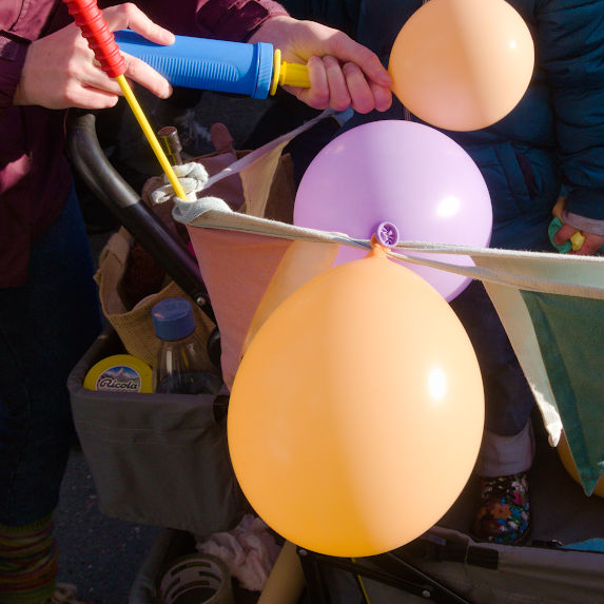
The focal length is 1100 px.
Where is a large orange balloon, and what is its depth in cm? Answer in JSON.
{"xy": [356, 411], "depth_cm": 82.8}
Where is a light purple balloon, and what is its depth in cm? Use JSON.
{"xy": [397, 194], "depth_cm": 98.9}
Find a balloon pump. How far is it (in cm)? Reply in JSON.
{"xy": [217, 64], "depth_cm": 96.5}
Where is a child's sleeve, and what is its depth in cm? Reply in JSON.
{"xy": [585, 78], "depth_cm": 120.3}
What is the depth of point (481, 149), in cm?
128.0
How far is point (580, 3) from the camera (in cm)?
117.3
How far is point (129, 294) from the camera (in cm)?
127.9
